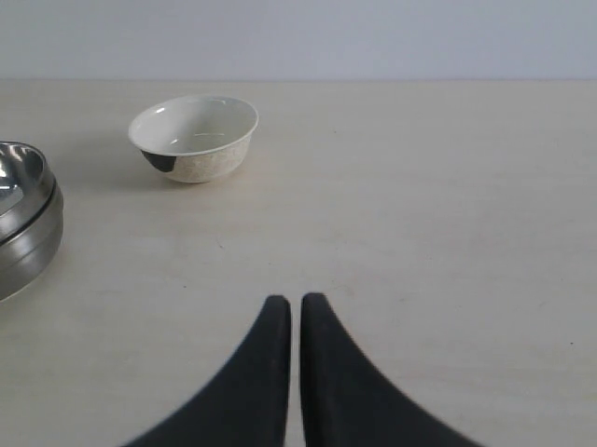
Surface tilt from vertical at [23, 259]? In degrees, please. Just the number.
9
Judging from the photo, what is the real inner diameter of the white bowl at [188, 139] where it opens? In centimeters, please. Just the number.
11
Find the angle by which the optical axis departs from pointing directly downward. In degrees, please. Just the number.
50
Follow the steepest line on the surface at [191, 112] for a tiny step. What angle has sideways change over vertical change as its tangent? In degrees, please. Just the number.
21
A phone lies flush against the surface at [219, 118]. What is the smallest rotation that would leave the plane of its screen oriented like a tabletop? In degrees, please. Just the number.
67
